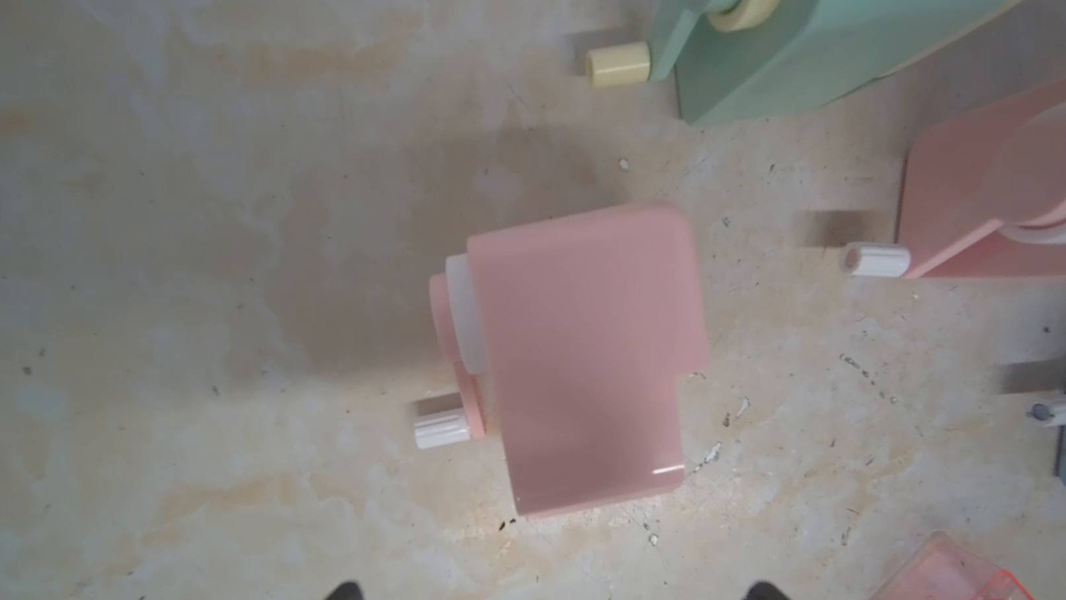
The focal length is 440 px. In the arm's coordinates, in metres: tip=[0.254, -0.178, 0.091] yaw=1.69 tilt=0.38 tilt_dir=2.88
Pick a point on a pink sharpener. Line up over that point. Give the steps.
Pink sharpener: at (569, 300)
Where the gripper would land: (514, 459)
Error right in the image ≈ 0.010 m
Error up in the image ≈ 0.058 m
Image right, in the arm's axes = (cos(yaw), sin(yaw)) = (cos(1.69), sin(1.69)) = (-0.119, 0.993)
Image up, in the arm's axes = (-sin(yaw), cos(yaw)) = (-0.993, -0.119)
Move = error right · image right + error up · image up = 0.010 · (-0.119, 0.993) + 0.058 · (-0.993, -0.119) = (-0.059, 0.003) m
Target = tip + move = (0.254, -0.178) + (-0.059, 0.003) = (0.195, -0.175) m
Distance to move = √((-0.059)² + 0.003²) = 0.059 m
Already lined up (within 0.02 m)? 0.059 ≥ 0.02, so no
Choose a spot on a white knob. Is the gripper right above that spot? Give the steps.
White knob: at (868, 260)
Where the gripper would land: (514, 459)
Error right in the image ≈ 0.122 m
Error up in the image ≈ 0.070 m
Image right, in the arm's axes = (cos(yaw), sin(yaw)) = (cos(1.69), sin(1.69)) = (-0.119, 0.993)
Image up, in the arm's axes = (-sin(yaw), cos(yaw)) = (-0.993, -0.119)
Move = error right · image right + error up · image up = 0.122 · (-0.119, 0.993) + 0.070 · (-0.993, -0.119) = (-0.084, 0.113) m
Target = tip + move = (0.254, -0.178) + (-0.084, 0.113) = (0.170, -0.065) m
Distance to move = √((-0.084)² + 0.113²) = 0.141 m
Lined up (within 0.02 m)? 0.141 ≥ 0.02, so no
